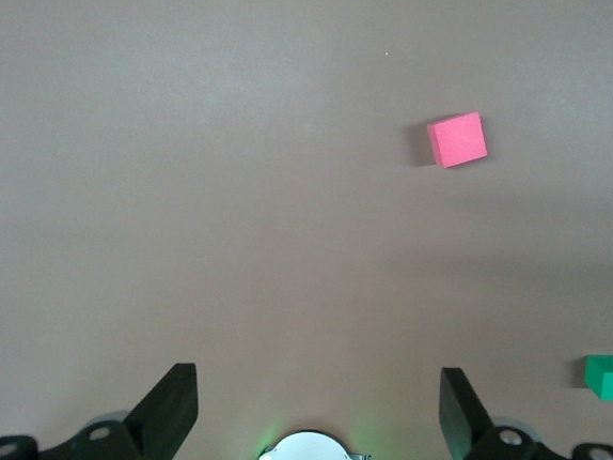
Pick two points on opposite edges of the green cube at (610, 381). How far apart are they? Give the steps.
True size ≈ 7.0 cm
Edges: (610, 355), (610, 400)
Size in the image = 400 − 355 = 45 px
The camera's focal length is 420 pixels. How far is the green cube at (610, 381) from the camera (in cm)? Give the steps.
Distance = focal length × true size ÷ size in the image = 420 × 7.0 ÷ 45 = 65.3 cm
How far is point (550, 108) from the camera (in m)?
0.59
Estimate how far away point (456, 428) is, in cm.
12.8
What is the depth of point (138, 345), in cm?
70.9
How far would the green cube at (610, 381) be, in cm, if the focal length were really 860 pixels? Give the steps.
Distance = focal length × true size ÷ size in the image = 860 × 7.0 ÷ 45 = 133.8 cm
